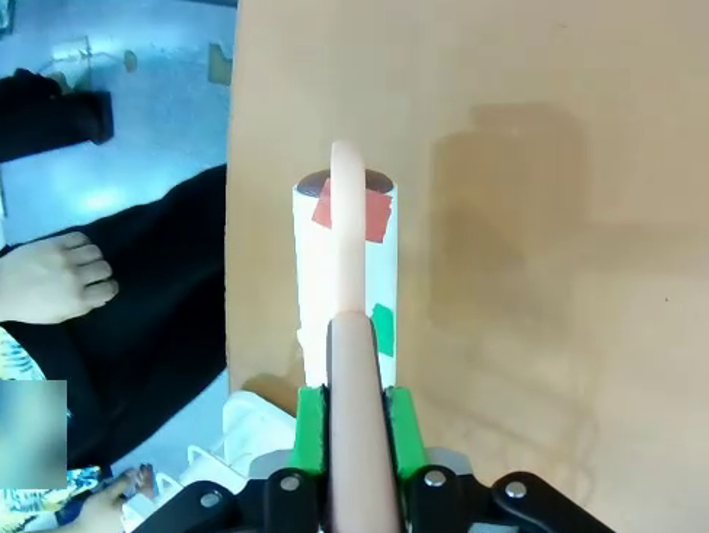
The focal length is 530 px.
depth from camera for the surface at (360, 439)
0.121 m.

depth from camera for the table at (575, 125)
0.221 m.

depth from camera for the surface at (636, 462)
0.269 m.

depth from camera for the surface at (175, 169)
1.619 m.

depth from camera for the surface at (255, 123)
0.311 m.

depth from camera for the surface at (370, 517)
0.102 m.

